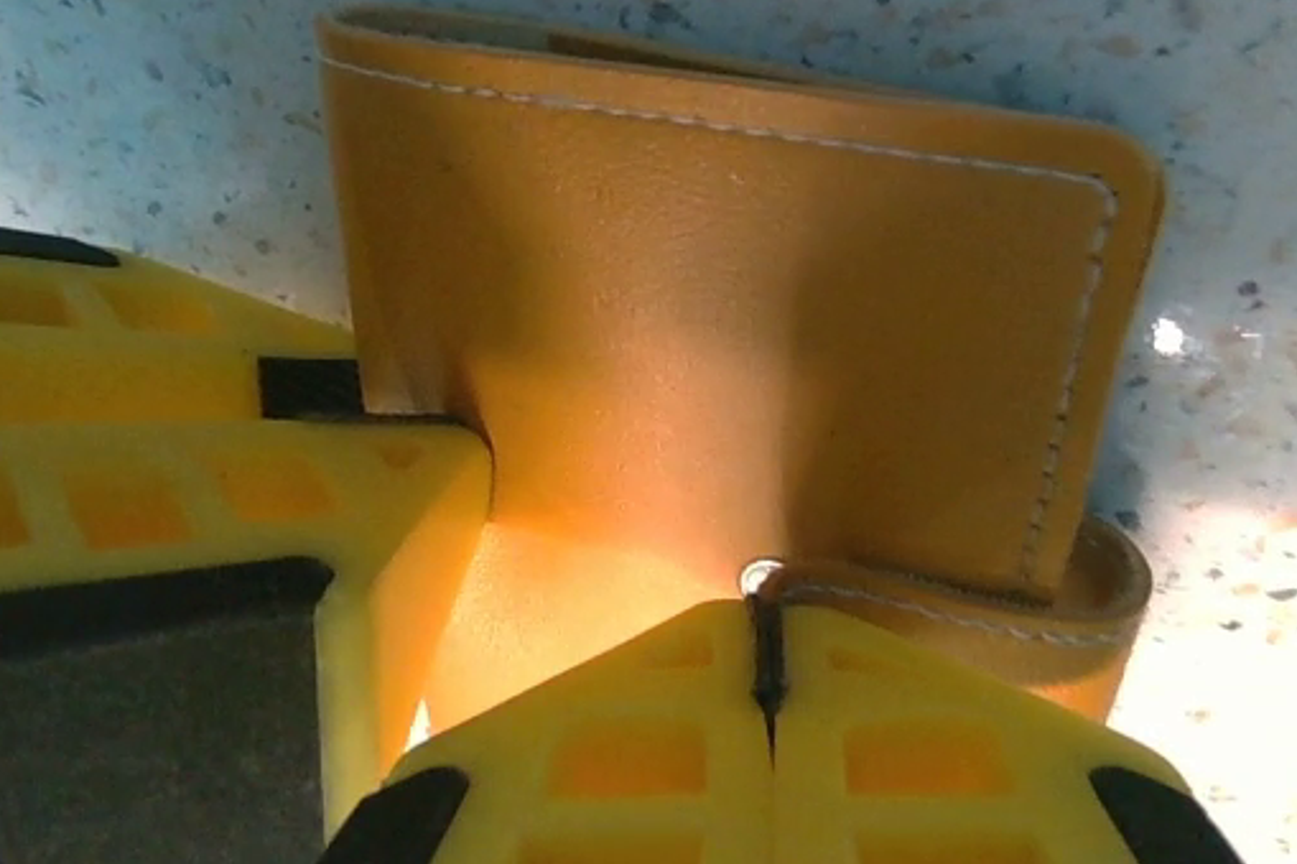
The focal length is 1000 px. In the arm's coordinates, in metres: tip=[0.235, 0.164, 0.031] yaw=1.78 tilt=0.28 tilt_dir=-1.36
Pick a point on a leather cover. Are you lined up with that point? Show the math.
Leather cover: at (747, 314)
Where the gripper would land: (792, 611)
Gap right in the image ≈ -0.004 m
Gap up in the image ≈ 0.033 m
Image right, in the arm's axes = (cos(yaw), sin(yaw)) = (cos(1.78), sin(1.78)) = (-0.208, 0.978)
Image up, in the arm's axes = (-sin(yaw), cos(yaw)) = (-0.978, -0.208)
Move = gap right × image right + gap up × image up = -0.004 × (-0.208, 0.978) + 0.033 × (-0.978, -0.208) = (-0.031, -0.011) m
New position = tip + move = (0.235, 0.164) + (-0.031, -0.011) = (0.204, 0.153) m
Length of the move = √((-0.031)² + (-0.011)²) = 0.033 m
Lined up (within 0.02 m)? 0.033 ≥ 0.02, so no
